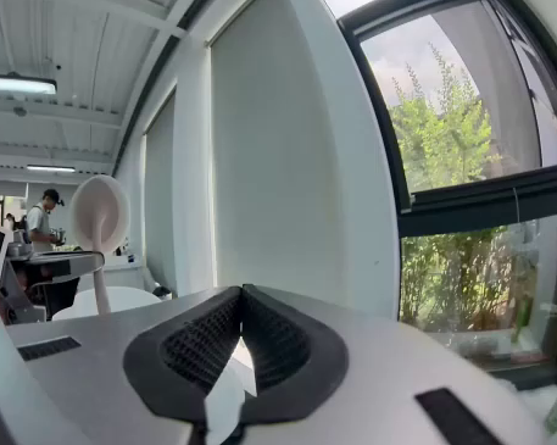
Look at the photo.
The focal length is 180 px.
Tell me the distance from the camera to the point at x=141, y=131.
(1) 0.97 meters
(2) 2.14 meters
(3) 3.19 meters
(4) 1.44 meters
(2)
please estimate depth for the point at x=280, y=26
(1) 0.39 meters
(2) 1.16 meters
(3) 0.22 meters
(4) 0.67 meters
(4)
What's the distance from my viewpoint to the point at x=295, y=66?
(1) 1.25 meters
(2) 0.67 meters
(2)
